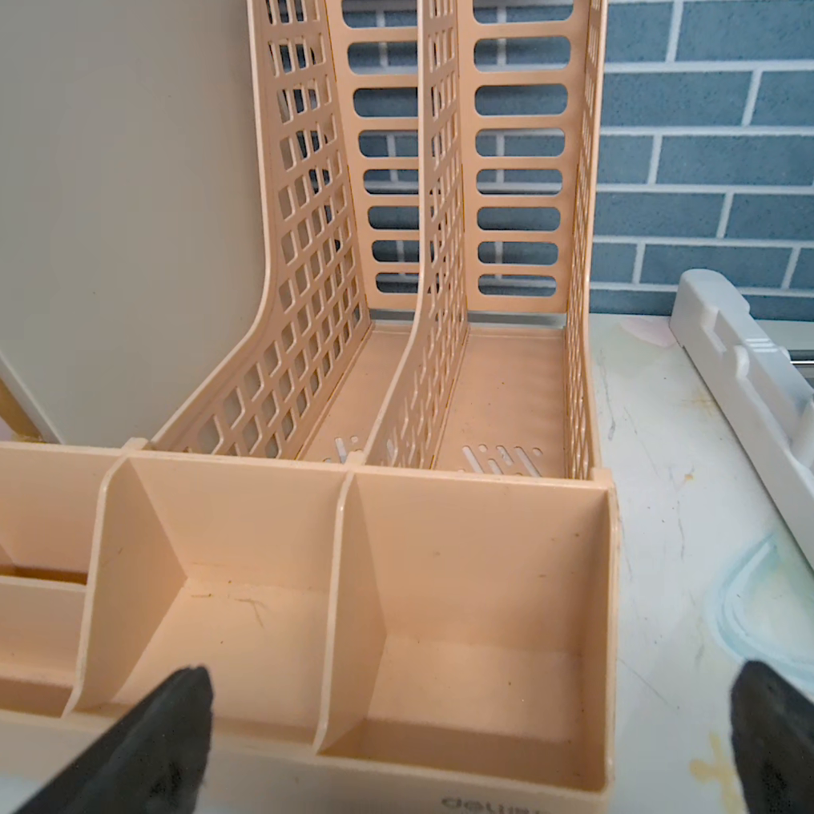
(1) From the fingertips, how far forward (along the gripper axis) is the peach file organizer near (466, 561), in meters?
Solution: Estimated 0.074 m.
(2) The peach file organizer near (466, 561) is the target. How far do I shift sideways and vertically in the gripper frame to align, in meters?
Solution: The gripper should go 0.001 m left and 0.051 m down.
